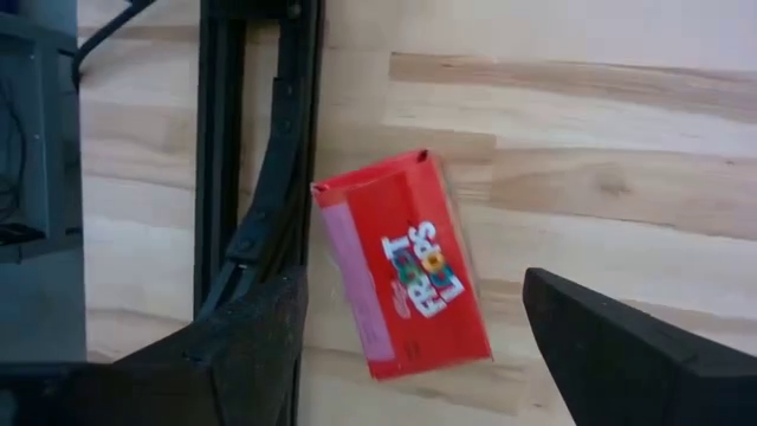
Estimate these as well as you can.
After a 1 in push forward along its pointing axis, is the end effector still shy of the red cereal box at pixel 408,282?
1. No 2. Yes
1

